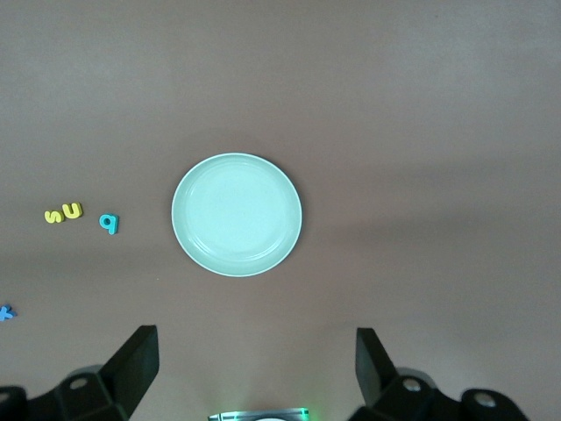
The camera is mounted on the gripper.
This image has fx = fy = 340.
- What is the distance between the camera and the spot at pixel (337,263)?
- 572 mm.
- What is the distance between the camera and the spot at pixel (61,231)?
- 541 mm.
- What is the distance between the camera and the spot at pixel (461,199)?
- 543 mm.
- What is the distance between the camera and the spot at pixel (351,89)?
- 488 mm.
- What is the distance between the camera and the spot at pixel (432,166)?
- 525 mm.
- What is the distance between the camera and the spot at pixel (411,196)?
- 540 mm.
